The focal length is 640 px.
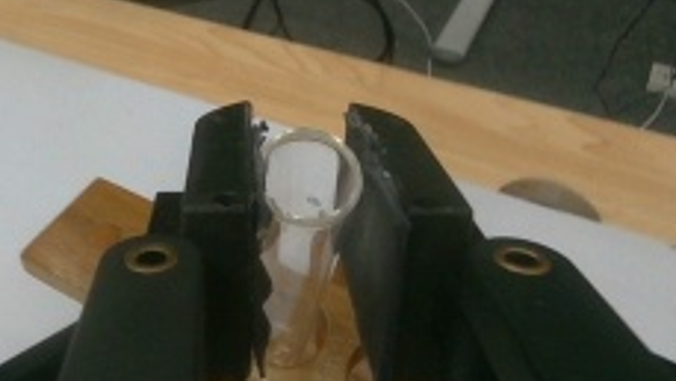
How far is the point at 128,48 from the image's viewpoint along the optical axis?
0.41 meters

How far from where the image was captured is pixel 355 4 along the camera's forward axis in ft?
5.20

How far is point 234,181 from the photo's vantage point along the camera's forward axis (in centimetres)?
7.8

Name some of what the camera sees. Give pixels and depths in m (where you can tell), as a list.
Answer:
- clear glass tube [305, 217]
- wooden rack [87, 234]: 0.178 m

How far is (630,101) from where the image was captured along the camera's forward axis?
4.482ft

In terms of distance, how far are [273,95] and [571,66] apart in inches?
46.94

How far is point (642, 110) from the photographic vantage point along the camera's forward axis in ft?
4.43

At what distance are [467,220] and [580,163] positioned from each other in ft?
1.00

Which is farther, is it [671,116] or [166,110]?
[671,116]

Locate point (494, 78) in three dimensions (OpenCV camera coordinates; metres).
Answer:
(0.322, -0.239, 1.399)

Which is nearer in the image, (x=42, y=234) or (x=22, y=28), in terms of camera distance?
(x=42, y=234)

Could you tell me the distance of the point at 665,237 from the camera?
0.33 metres

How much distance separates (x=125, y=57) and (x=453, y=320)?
0.37m

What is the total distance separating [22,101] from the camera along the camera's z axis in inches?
13.45

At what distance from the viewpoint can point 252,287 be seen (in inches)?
3.10

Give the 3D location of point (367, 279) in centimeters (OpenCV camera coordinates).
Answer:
(0.4, 1.2, 9.0)

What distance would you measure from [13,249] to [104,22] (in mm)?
218

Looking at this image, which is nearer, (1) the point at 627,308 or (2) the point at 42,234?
(2) the point at 42,234
